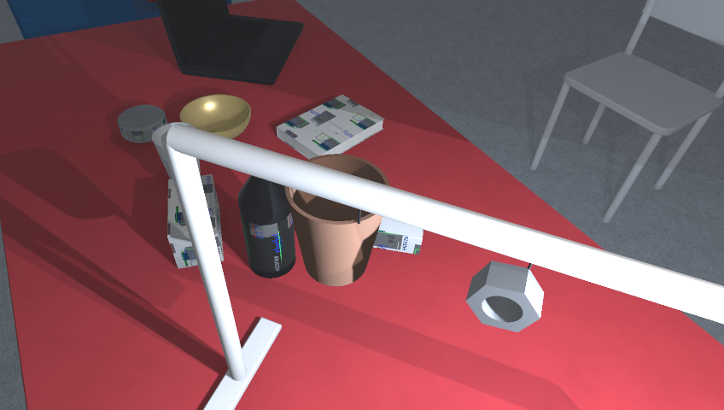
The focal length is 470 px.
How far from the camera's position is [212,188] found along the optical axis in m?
0.713

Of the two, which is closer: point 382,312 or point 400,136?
point 382,312

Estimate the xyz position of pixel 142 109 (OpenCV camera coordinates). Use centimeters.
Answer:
(-42.2, -18.3, 91.1)

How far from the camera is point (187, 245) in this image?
0.664 metres

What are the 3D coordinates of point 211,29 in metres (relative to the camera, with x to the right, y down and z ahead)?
(-0.378, -0.440, 1.192)

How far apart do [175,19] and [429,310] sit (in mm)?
823

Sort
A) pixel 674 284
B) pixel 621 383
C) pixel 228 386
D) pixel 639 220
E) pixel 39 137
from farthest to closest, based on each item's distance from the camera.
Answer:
1. pixel 639 220
2. pixel 39 137
3. pixel 621 383
4. pixel 228 386
5. pixel 674 284

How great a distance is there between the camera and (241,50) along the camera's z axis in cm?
114.6

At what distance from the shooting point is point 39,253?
698 mm

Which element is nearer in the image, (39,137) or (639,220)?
(39,137)

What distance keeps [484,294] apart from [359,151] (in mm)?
651

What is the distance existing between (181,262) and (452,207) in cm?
51.8

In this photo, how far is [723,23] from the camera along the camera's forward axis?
166.8 cm

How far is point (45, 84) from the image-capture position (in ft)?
3.339

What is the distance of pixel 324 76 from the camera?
1.108m

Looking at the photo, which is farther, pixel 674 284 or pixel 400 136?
pixel 400 136

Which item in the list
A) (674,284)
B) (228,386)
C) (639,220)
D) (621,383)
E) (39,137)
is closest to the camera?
(674,284)

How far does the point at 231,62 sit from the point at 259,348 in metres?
0.738

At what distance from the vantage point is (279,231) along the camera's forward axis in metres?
0.628

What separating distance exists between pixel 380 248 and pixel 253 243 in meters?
0.202

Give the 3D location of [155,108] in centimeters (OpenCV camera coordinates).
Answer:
(-39.8, -18.7, 91.7)

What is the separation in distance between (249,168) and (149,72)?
0.915 meters

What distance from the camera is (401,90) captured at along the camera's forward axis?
1.084 meters
